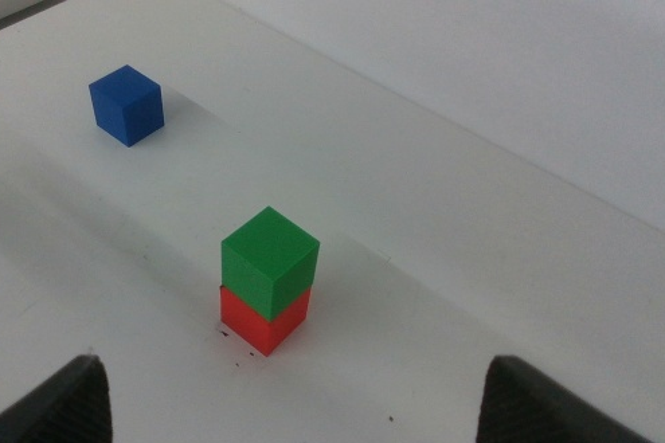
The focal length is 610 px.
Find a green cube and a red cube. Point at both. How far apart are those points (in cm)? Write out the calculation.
Green cube: pixel (269, 259), depth ≈ 40.8 cm
Red cube: pixel (265, 324), depth ≈ 44.9 cm
Gap across the image ≈ 4.9 cm
Depth gap = 44.9 - 40.8 = 4.1 cm
Total distance = sqrt(gap across the image^2 + depth gap^2) = sqrt(4.9^2 + 4.1^2) = 6.4 cm
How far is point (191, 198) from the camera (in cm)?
59.5
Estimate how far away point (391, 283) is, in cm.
54.6
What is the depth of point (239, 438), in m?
0.444
